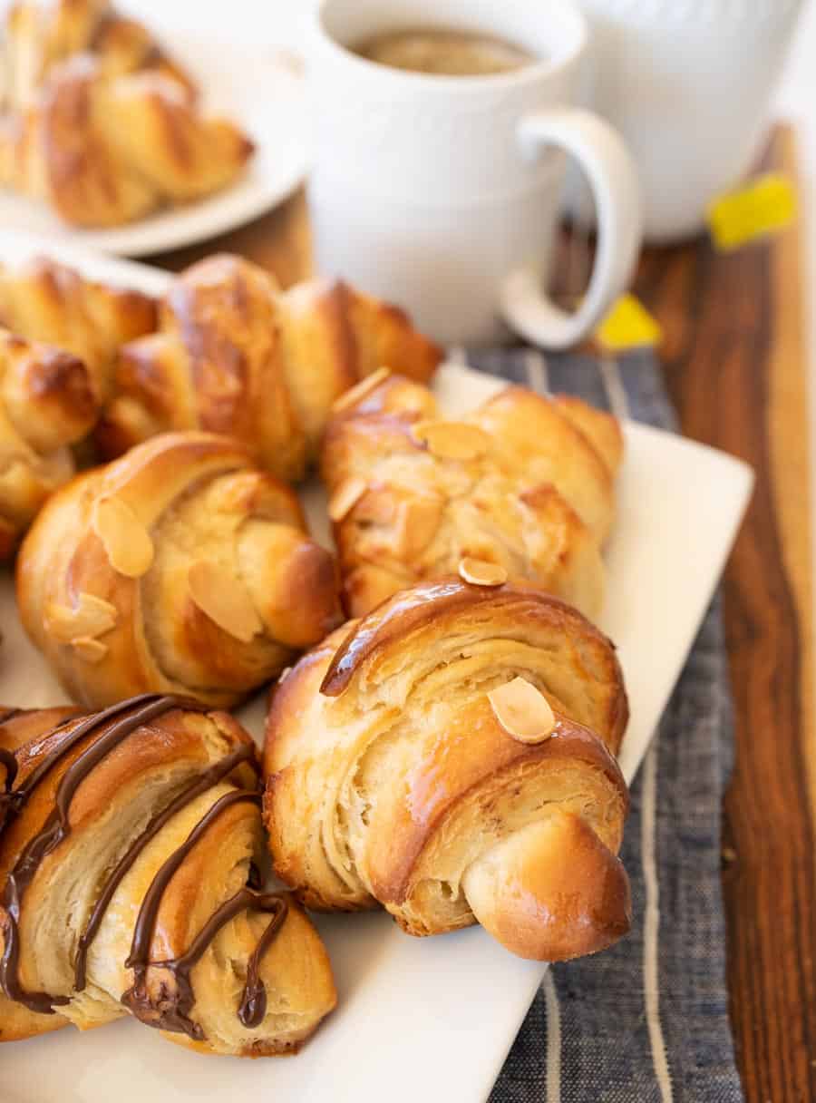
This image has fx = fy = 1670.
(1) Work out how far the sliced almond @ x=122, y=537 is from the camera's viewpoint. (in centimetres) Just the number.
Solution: 36.4
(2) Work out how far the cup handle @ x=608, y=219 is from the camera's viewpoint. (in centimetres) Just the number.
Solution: 46.6
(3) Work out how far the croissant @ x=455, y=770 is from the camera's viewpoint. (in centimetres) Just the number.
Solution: 31.7
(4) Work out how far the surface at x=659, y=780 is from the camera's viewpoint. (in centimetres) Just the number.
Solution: 40.4
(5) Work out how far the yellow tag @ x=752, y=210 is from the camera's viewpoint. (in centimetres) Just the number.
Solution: 58.0
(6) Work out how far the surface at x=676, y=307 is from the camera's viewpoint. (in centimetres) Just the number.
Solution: 56.4
